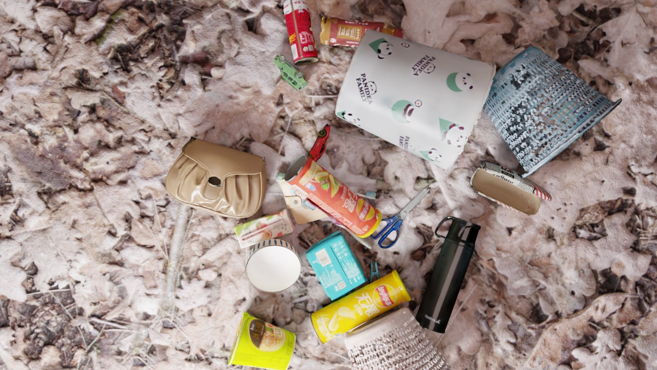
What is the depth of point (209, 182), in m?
0.946
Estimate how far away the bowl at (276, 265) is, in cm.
100.8
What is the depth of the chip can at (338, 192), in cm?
97.5
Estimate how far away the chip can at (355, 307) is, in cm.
100.9
